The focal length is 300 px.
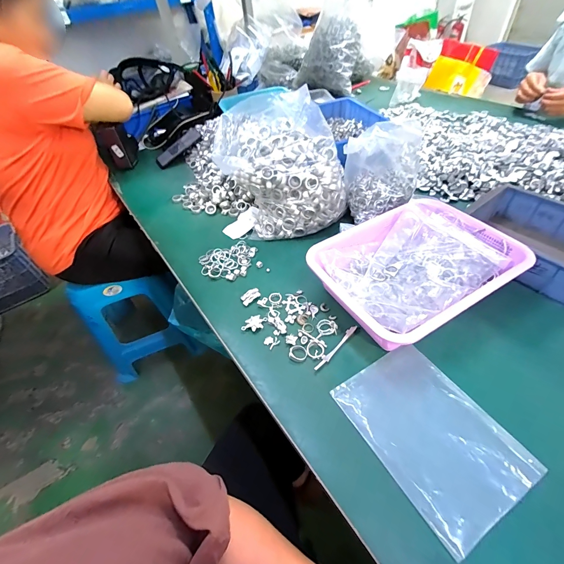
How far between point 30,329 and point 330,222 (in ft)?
5.502

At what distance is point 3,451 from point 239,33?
1816 mm

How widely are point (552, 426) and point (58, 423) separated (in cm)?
146.0

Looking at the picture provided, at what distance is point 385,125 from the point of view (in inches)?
20.91

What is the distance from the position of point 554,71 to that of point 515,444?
1.179m

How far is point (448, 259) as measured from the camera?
0.496 m

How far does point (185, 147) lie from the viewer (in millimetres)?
930

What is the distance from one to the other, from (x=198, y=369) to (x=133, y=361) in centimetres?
25.4

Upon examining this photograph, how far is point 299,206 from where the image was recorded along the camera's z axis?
1.927 feet

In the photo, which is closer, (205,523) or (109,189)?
(205,523)

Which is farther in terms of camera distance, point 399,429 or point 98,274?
point 98,274

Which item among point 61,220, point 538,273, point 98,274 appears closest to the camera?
point 538,273

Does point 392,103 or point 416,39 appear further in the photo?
point 416,39

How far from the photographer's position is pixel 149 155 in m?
0.993

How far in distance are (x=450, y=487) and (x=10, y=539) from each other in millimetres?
381

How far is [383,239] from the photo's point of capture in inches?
21.58

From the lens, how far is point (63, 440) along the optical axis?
1.099 m

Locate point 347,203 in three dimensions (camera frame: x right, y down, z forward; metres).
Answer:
(0.142, -0.170, 0.647)

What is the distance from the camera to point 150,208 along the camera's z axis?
775 millimetres

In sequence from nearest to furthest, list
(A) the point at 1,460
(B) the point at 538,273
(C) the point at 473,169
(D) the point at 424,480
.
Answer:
(D) the point at 424,480, (B) the point at 538,273, (C) the point at 473,169, (A) the point at 1,460

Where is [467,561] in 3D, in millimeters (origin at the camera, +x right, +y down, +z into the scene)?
(178, 269, 288)

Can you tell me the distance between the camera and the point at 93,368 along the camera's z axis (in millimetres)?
1236

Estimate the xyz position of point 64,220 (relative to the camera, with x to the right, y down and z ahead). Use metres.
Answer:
(-0.609, -0.171, 0.836)
